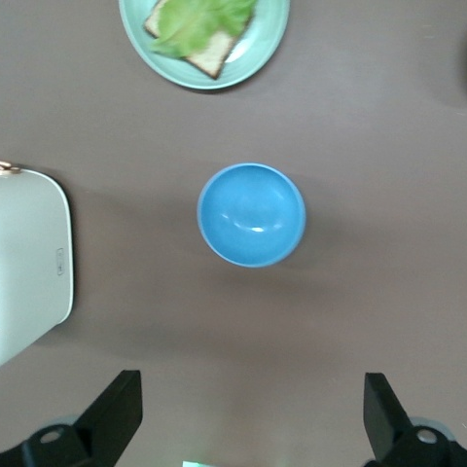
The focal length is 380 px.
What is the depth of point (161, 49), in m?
0.464
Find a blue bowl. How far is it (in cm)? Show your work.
Pixel: (252, 214)
Opposite edges: (197, 215), (305, 215)
Span in the image = 305 - 197 = 108 px
Physical span ≈ 13.9 cm
Distance from the camera = focal length * physical span / span in the image = 380 * 13.9 / 108 = 48.9 cm
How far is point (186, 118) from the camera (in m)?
0.502
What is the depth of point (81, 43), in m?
0.482
